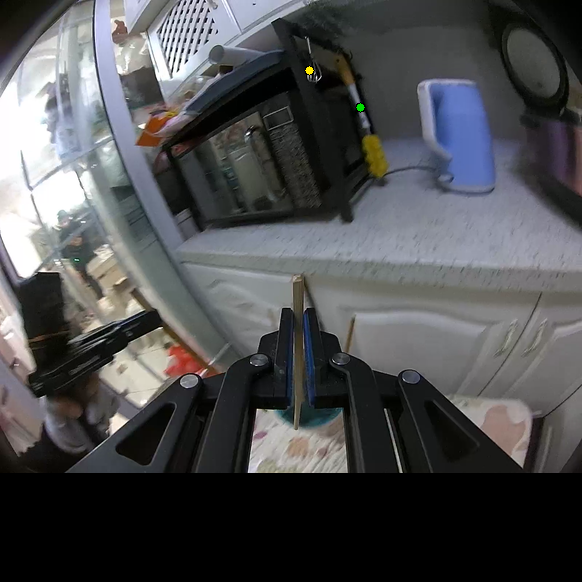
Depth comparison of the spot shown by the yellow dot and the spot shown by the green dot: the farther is the spot shown by the green dot.
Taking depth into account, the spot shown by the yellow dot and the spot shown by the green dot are 21 centimeters apart.
